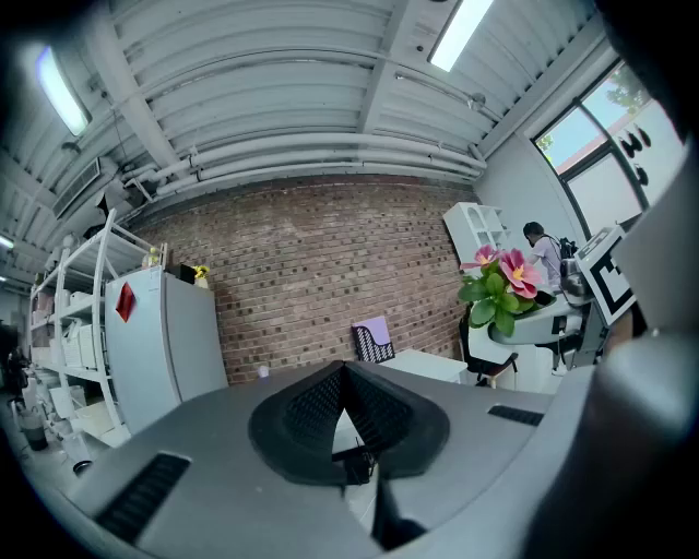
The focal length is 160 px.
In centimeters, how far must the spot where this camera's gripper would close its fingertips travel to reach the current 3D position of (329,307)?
115.6

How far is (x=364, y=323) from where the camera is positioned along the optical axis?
3.871ft

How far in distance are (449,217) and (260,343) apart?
2196 mm

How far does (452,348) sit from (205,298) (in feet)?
6.896

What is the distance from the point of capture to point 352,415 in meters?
0.090

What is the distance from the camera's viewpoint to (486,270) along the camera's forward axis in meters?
0.145

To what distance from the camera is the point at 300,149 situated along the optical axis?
1.225 m

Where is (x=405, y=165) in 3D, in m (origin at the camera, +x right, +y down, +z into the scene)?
(0.678, -1.343, 1.660)

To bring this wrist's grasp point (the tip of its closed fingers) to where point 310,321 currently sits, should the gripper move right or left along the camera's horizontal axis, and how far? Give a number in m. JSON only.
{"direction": "left", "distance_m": 0.287}

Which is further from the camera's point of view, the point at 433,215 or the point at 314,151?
the point at 433,215

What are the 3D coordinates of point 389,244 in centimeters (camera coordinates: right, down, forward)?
(38.4, -32.8, 149.5)

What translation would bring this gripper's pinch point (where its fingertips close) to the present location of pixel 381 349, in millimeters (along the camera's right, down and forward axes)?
(242, 477, 1048)

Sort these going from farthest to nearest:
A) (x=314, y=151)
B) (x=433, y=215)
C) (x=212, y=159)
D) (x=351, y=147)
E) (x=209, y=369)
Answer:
(x=433, y=215), (x=351, y=147), (x=314, y=151), (x=212, y=159), (x=209, y=369)

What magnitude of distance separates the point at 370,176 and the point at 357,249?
0.959 m

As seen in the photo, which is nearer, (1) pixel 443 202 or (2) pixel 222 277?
(2) pixel 222 277

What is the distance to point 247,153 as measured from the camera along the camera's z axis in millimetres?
1090

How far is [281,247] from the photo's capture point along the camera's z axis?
1.276m

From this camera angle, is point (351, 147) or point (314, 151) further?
point (351, 147)

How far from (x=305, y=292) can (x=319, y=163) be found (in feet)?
3.947

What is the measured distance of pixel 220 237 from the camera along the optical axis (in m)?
1.183

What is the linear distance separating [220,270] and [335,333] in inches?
41.51

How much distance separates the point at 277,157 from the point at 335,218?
0.752m

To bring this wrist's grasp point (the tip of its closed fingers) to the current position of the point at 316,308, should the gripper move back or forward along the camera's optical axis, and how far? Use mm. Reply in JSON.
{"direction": "forward", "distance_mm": 1112}

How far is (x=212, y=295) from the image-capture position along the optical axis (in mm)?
983

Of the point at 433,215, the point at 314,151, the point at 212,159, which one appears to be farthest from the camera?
the point at 433,215

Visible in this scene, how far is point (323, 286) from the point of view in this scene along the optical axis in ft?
4.176

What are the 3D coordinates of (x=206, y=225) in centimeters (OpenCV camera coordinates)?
(-127.1, -48.3, 117.7)
